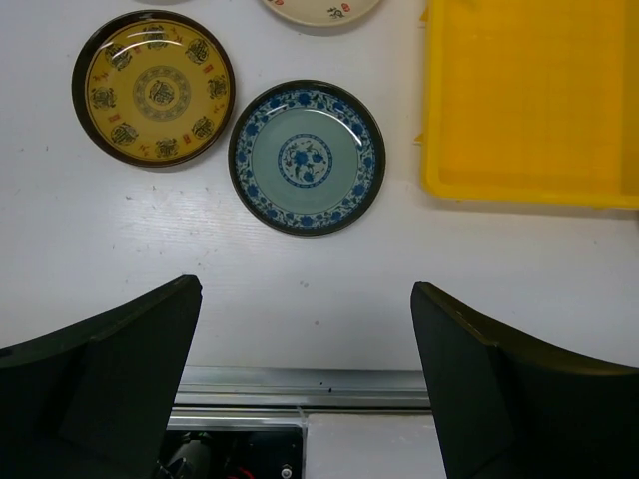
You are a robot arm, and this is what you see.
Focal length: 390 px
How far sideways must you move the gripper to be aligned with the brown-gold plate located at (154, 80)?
Left: 15.8 centimetres.

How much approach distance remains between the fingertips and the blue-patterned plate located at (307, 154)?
About 23.3 centimetres.

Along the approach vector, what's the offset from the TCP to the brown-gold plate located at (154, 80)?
About 28.1 centimetres.

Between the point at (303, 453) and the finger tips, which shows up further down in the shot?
The point at (303, 453).

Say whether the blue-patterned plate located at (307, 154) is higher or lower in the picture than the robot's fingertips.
Higher.

